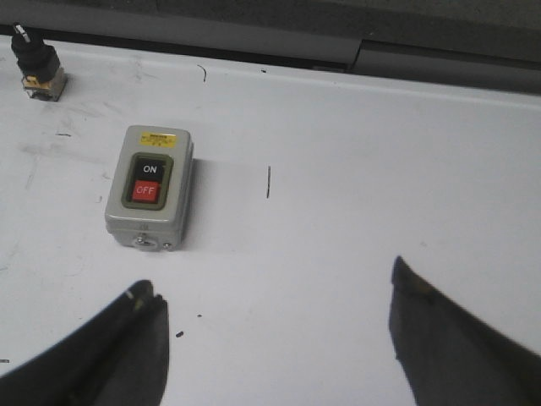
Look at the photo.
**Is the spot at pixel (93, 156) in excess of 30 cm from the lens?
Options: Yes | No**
Yes

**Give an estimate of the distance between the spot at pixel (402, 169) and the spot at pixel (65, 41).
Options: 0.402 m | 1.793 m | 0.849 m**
0.402 m

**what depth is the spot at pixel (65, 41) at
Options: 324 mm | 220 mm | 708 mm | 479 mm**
479 mm

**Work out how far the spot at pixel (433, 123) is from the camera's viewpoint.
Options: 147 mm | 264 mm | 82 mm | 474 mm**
474 mm

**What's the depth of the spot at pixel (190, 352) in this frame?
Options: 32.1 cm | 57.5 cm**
32.1 cm

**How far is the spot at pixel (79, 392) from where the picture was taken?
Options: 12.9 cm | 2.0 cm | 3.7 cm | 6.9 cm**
6.9 cm

